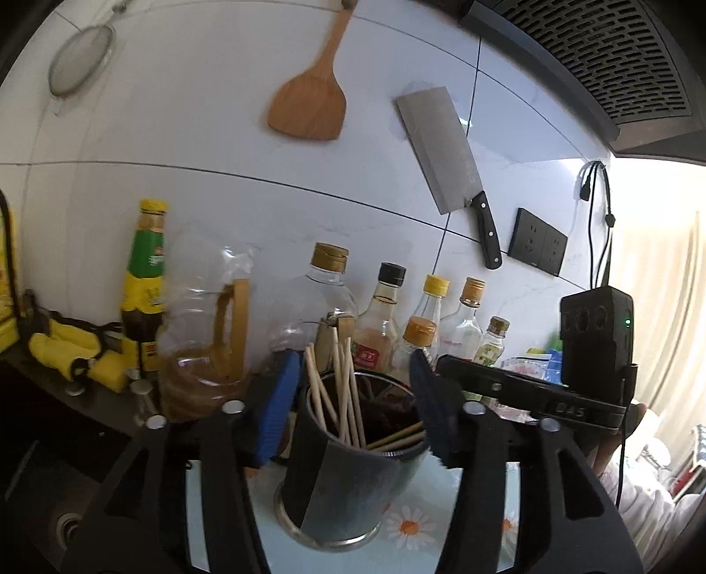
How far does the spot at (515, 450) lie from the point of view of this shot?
6.4 centimeters
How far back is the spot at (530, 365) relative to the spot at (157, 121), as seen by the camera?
14.8 centimeters
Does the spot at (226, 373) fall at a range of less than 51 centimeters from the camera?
Yes
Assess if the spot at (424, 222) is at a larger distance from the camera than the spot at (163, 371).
Yes
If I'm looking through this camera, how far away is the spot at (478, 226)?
38.6 centimeters
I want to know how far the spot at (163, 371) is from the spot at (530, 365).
54.3 centimeters
